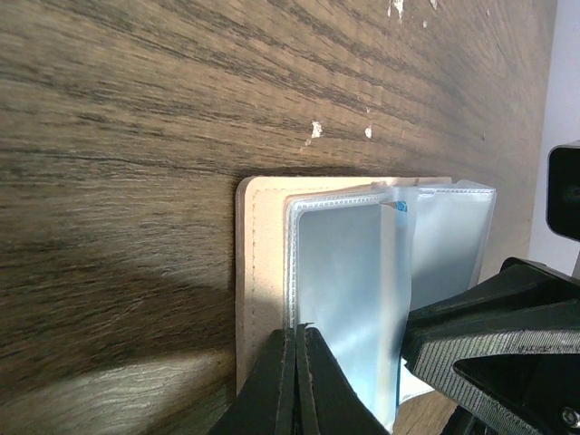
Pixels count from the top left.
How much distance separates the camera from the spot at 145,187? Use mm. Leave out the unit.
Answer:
66
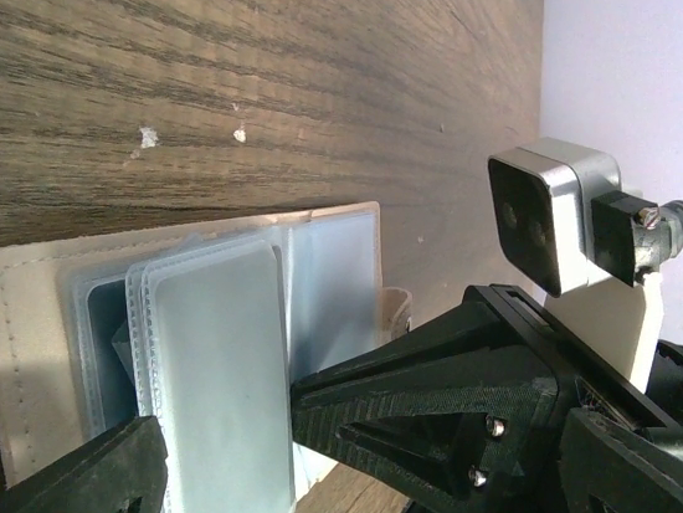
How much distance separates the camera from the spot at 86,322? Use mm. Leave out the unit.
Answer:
98
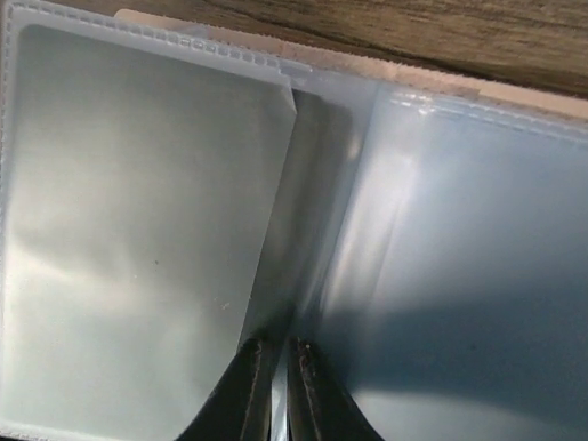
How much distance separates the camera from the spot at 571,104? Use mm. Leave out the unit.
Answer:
63
